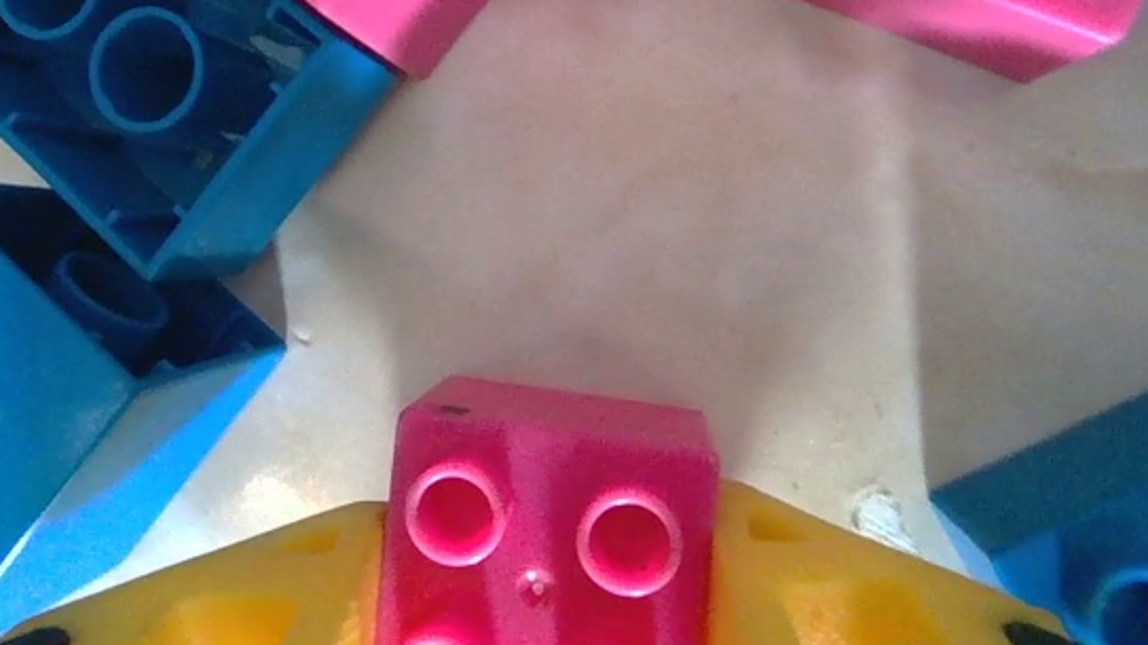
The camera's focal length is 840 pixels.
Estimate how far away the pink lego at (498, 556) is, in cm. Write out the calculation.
Actual span ≈ 3.1 cm
Opposite edges: (386, 545), (706, 577)
Apparent span = √((706 − 386)² + (577 − 545)²) = 322 px
Distance from the camera = focal length × actual span ÷ apparent span = 840 × 3.1 ÷ 322 = 8.1 cm
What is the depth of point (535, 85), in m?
0.10
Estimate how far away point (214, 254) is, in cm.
9.1
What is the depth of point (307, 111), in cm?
8.6
